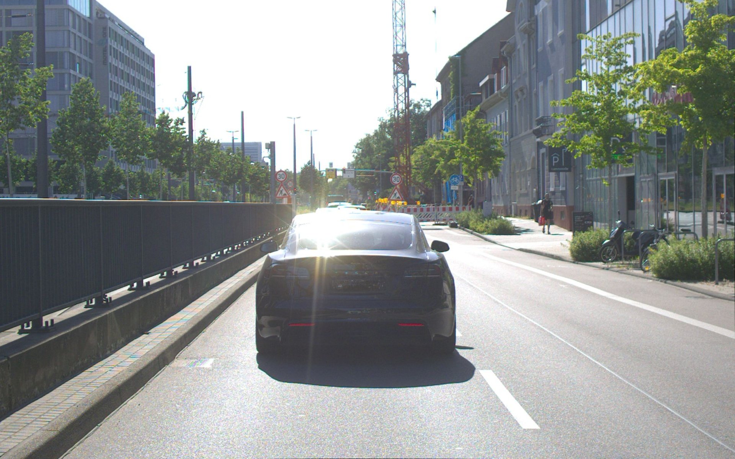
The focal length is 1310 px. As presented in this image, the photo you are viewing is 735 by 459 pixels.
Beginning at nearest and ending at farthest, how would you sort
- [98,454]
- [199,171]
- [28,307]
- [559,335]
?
[98,454] < [28,307] < [559,335] < [199,171]

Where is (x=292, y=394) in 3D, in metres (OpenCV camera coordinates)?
(-0.59, 1.37, 10.60)

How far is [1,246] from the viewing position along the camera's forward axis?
870 cm

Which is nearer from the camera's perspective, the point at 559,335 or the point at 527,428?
the point at 527,428

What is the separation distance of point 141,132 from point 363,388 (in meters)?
46.8

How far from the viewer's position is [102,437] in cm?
854

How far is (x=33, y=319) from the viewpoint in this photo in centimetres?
949

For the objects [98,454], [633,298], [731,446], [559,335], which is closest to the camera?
[98,454]

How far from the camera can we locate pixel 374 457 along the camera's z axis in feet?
26.3

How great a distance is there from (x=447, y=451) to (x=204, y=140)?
69.9 meters

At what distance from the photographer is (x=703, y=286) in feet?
81.3

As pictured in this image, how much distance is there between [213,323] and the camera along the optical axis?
15322 mm

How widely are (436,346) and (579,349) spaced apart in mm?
2700

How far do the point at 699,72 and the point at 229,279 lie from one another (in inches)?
421

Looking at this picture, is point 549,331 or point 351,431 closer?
point 351,431

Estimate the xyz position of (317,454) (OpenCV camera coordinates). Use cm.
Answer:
(-29, 139, 798)

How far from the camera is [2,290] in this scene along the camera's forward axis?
8.65 m

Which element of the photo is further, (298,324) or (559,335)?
(559,335)

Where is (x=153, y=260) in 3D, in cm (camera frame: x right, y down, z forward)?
(-241, 40, 1491)

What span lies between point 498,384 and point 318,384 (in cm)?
155

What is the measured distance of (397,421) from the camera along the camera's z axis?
9319 millimetres

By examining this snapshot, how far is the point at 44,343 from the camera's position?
9.45m

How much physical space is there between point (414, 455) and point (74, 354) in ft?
10.3
